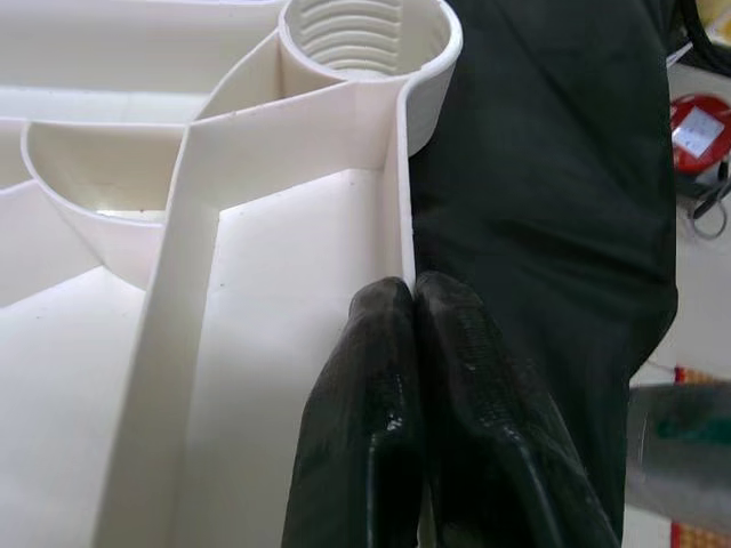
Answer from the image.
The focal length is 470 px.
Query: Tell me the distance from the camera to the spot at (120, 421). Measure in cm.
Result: 10.0 centimetres
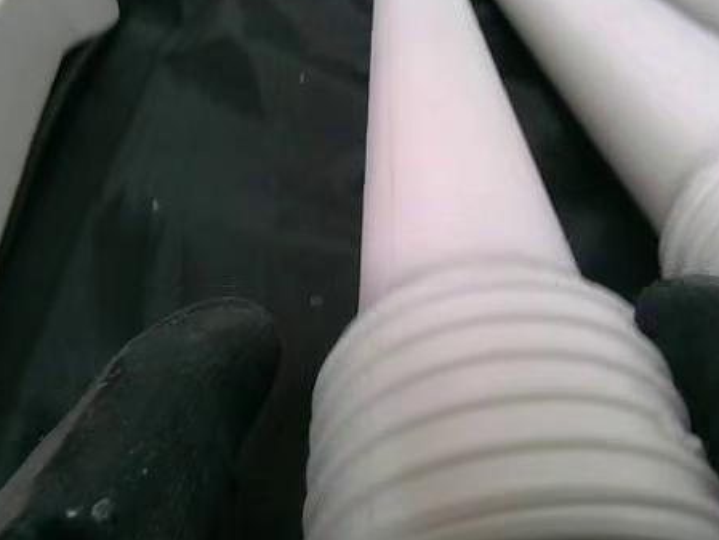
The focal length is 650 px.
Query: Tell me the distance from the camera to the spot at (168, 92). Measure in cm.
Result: 22.8 centimetres
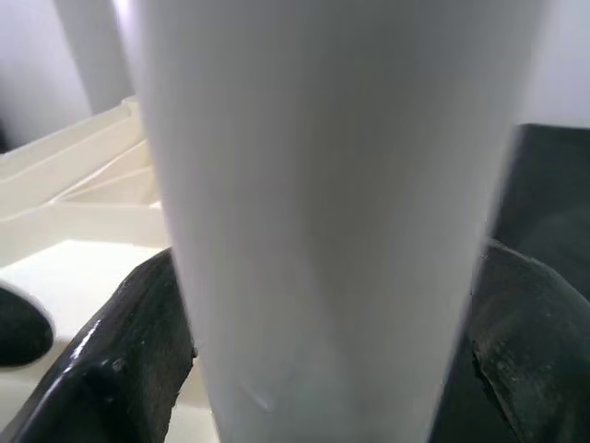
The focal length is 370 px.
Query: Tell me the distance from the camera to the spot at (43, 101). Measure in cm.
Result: 82.5 centimetres
